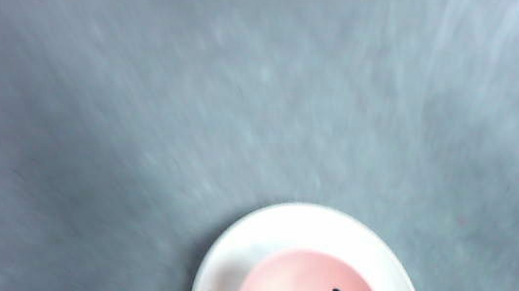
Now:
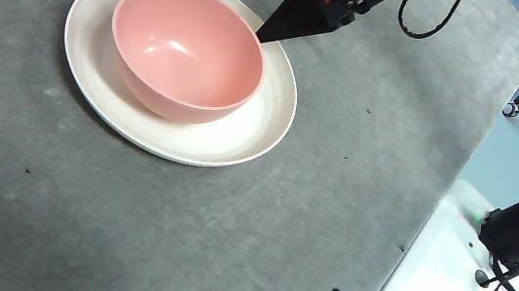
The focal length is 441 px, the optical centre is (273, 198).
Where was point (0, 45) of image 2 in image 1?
out of view
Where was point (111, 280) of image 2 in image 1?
out of view
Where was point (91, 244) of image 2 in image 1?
out of view
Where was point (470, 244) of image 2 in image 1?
out of view
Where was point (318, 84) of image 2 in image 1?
out of view
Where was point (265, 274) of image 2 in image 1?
out of view
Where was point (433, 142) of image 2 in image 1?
out of view
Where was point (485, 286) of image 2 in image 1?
out of view
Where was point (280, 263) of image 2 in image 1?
out of view
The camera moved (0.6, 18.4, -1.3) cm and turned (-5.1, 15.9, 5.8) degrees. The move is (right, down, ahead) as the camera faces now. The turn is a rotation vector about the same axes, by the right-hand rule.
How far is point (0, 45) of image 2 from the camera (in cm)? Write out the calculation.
Same point in image 1: out of view, so can't triangulate
Estimated depth: about 33.4 cm
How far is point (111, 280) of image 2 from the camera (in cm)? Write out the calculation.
Same point in image 1: out of view, so can't triangulate
Estimated depth: about 30.3 cm
